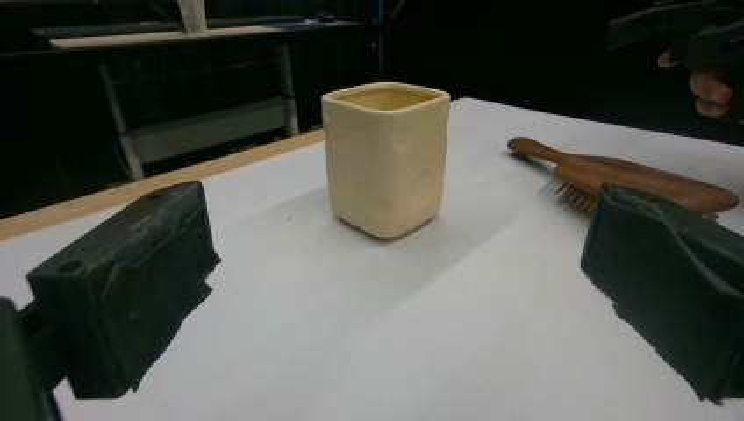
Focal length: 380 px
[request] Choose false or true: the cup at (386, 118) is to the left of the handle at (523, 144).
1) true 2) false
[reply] 1
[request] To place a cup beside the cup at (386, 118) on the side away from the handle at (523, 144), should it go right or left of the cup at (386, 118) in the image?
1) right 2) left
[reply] 2
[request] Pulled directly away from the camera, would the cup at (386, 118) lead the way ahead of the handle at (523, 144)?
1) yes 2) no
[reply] 2
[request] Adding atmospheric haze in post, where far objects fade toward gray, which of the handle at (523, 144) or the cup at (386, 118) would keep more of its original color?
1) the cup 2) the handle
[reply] 1
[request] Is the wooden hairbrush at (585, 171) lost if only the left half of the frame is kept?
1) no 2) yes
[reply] 2
